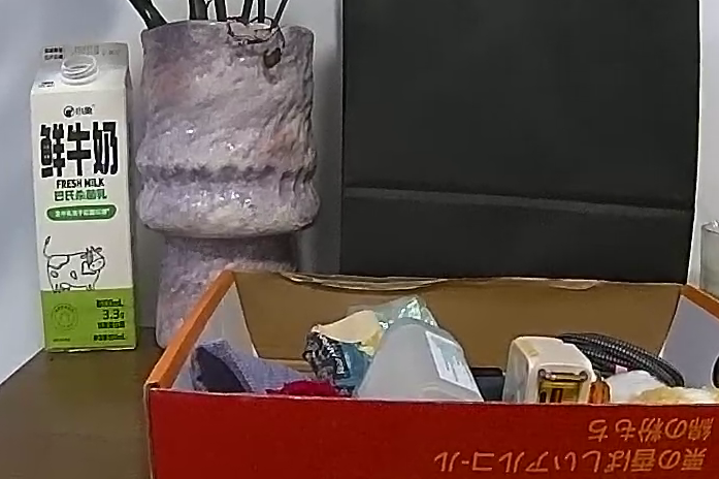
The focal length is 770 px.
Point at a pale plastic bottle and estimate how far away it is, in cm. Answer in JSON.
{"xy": [420, 360], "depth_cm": 35.4}
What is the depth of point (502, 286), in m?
0.513
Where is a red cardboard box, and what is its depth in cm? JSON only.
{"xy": [498, 465], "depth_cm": 30.4}
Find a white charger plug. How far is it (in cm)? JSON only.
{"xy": [543, 372], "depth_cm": 34.9}
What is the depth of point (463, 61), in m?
0.501
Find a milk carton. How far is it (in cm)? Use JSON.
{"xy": [83, 197], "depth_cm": 55.5}
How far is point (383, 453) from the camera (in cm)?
30.6
